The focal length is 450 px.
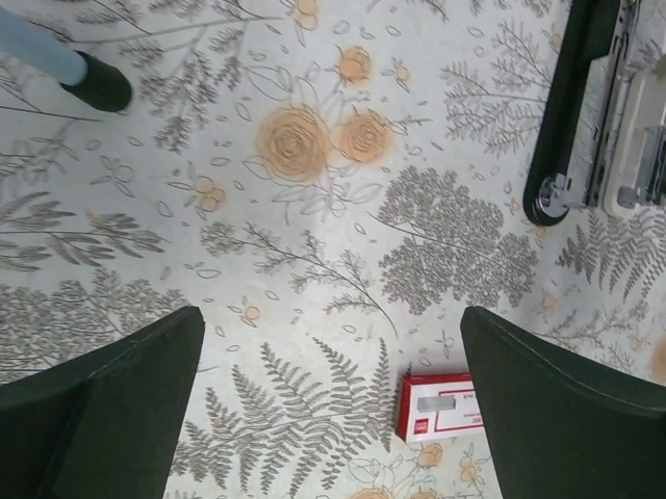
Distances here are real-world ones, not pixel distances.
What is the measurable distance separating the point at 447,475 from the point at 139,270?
24.4cm

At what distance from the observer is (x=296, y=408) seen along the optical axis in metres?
0.26

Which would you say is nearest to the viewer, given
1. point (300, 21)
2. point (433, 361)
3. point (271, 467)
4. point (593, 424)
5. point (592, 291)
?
point (593, 424)

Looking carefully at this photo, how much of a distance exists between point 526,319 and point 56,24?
0.32 meters

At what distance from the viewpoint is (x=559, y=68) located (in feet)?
0.96

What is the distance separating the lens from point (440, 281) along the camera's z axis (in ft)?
0.93

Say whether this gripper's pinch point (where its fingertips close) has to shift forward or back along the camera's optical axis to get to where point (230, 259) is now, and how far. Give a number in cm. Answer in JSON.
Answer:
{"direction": "forward", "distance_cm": 8.6}

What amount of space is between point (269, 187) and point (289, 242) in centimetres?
3.2

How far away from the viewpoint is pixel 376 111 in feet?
0.83

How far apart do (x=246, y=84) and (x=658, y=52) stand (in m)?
0.30

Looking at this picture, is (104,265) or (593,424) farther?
(104,265)

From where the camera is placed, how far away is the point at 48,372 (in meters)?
0.09

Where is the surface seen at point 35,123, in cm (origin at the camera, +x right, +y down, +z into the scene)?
(-13.1, -5.6, 19.8)

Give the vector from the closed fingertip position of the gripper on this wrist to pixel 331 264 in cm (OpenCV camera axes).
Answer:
(-0.1, -1.2, 10.6)

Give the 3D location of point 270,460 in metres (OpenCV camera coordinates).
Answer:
(-0.036, 0.123, 0.258)

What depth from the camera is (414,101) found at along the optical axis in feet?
0.85

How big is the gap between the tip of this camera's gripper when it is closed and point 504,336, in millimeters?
56

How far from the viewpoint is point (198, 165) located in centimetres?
22.4

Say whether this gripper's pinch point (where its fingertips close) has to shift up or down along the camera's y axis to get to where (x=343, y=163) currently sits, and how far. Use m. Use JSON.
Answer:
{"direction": "up", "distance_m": 0.068}

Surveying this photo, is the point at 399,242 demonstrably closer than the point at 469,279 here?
Yes

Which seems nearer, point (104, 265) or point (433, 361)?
point (104, 265)

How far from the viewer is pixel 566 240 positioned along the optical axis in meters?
0.31

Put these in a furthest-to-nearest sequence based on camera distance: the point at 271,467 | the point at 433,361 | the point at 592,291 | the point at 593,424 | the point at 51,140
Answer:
1. the point at 592,291
2. the point at 433,361
3. the point at 271,467
4. the point at 51,140
5. the point at 593,424

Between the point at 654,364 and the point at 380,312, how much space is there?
267 millimetres

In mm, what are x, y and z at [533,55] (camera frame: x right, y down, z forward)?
(129, -125, 284)

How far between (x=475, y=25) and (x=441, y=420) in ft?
0.80

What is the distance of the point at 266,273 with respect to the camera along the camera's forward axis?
24.3cm
